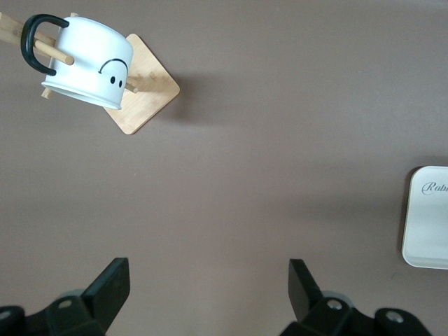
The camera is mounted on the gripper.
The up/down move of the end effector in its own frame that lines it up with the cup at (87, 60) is 177 millimeters up.
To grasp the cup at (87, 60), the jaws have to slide left.
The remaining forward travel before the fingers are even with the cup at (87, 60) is 165 millimeters.
